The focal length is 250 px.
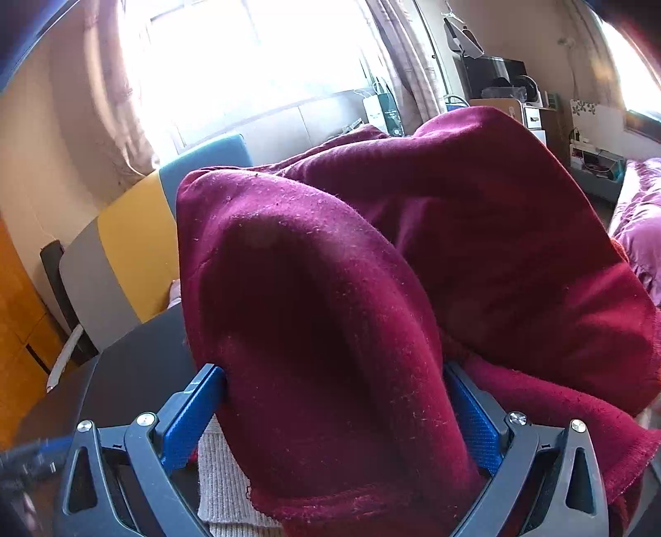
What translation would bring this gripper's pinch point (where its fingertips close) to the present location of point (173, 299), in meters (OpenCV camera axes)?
(-0.586, -0.003, 0.695)

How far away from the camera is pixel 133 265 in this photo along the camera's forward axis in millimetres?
792

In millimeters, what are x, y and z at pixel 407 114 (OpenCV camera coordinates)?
(392, -895, 1020)

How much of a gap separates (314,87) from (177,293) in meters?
1.19

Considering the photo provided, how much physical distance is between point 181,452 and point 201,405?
0.02 m

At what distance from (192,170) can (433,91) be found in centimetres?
124.8

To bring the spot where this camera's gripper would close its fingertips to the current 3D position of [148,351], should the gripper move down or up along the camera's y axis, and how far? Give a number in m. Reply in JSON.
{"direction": "down", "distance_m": 0.082}

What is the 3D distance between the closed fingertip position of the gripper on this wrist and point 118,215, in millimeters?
1085

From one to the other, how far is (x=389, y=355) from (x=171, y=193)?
3.333ft

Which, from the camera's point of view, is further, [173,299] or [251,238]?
[173,299]

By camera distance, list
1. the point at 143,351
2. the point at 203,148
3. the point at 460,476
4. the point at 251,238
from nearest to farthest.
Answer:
the point at 460,476 → the point at 251,238 → the point at 143,351 → the point at 203,148

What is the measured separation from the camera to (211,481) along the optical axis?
0.16 meters

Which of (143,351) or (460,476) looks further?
(143,351)

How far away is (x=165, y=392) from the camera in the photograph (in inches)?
11.42

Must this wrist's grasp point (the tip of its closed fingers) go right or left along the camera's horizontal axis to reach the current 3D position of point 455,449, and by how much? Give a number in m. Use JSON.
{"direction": "right", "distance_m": 0.041}

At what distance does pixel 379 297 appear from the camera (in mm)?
84

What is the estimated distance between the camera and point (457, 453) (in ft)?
0.21

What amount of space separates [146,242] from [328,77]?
1.20 meters

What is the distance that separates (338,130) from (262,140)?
1.327 ft

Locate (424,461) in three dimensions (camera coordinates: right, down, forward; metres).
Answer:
(0.031, 0.056, 0.065)

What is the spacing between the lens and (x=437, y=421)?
0.07 metres

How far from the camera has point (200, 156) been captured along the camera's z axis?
78.5 centimetres

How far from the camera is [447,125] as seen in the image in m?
0.13

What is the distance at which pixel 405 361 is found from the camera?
76mm

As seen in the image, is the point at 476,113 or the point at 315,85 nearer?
the point at 476,113

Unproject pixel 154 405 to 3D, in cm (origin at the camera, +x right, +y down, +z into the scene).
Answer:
(-25.4, 16.7, 27.4)

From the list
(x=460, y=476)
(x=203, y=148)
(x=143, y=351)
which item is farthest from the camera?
(x=203, y=148)
